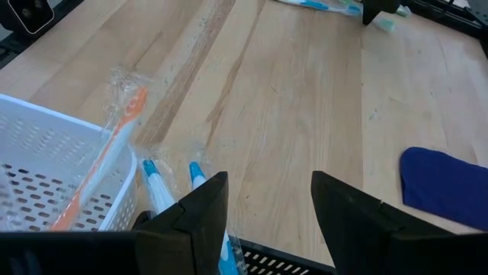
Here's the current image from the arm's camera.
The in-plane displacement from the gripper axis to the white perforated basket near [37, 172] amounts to 19 centimeters left and 5 centimeters down.
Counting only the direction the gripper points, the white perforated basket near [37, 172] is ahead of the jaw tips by 9 centimeters.
